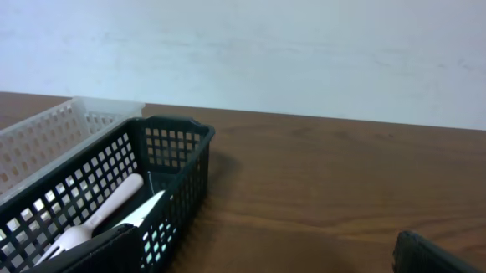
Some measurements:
[INFO] the black basket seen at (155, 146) horizontal side vs hand: left
[INFO] sideways alignment to the white container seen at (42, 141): 12in left
[INFO] remaining stroke from the jaw tips to the black basket: 11in
[INFO] the white container forward distance from tips along the approach axis: 10in
